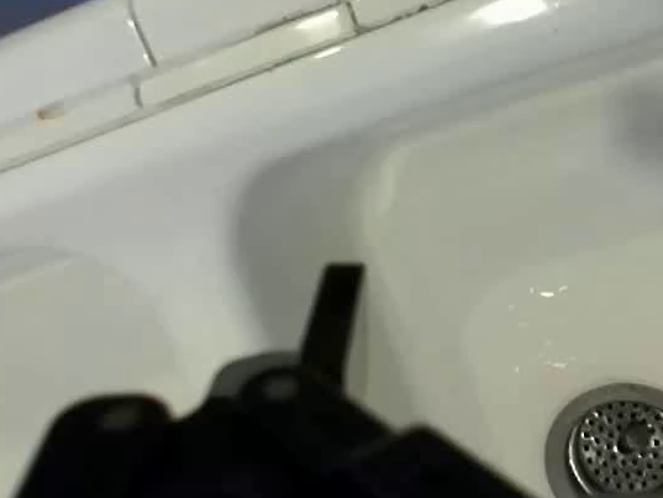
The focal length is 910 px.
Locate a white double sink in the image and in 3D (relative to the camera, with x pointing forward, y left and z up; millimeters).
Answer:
[193, 220], at (445, 65, 14)

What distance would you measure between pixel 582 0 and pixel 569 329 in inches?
11.92

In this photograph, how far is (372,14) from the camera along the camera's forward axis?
377 mm

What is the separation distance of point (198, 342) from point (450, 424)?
24.0 cm

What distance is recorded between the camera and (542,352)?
611 millimetres

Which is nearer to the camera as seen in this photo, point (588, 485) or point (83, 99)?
point (83, 99)

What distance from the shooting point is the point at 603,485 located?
2.028ft

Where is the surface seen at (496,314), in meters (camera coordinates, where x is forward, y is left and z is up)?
(0.613, -0.113, -0.045)

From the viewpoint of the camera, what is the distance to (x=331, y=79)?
0.387 m

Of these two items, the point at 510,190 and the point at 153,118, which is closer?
the point at 153,118

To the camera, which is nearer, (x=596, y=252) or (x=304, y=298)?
(x=304, y=298)

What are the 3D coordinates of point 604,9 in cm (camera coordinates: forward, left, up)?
(34.5, -10.8, 9.5)

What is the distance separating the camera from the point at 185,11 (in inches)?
15.95

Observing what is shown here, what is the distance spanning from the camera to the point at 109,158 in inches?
17.07

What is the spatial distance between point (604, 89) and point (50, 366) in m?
0.472

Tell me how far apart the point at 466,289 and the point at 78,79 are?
297mm

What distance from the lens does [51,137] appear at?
1.449ft

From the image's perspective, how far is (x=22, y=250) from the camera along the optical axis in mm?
472
